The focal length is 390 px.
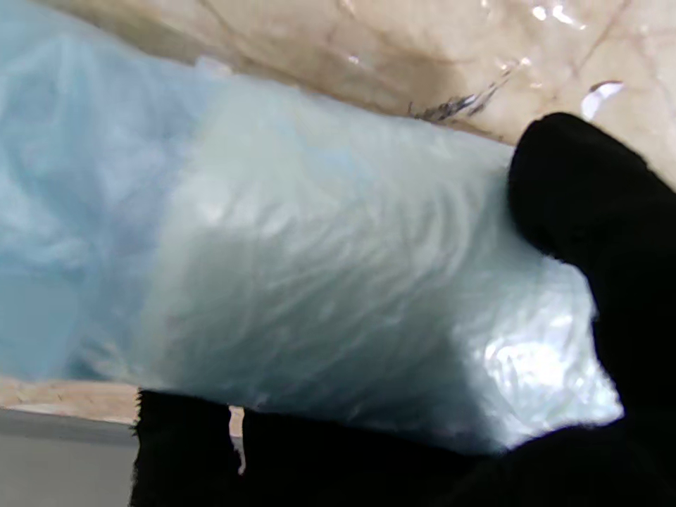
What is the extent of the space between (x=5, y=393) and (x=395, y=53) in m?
0.309

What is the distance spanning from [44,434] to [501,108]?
358 millimetres

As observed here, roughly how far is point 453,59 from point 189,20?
66 mm

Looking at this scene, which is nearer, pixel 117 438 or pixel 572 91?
pixel 572 91

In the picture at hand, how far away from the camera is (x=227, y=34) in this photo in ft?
0.310

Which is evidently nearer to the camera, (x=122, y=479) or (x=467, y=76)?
(x=467, y=76)

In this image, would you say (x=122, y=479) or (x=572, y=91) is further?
(x=122, y=479)

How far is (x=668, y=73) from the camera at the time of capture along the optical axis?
0.349 ft

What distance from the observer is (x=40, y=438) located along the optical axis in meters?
0.285

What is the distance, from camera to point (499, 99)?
111mm

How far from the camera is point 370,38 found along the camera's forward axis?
0.315 feet

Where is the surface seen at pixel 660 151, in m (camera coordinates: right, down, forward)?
(0.116, -0.037, 0.129)

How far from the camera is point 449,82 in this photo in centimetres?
10.6

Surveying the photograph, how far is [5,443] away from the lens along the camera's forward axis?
27.1cm

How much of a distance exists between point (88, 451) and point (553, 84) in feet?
1.220

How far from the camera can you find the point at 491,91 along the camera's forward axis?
0.109 metres

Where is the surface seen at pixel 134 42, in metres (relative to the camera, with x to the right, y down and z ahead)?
(-0.048, -0.050, 0.095)

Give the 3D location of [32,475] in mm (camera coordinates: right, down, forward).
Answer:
(-206, 151, 271)

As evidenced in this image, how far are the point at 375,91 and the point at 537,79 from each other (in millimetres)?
47

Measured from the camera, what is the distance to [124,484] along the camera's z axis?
302mm

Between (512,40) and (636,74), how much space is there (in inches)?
1.69
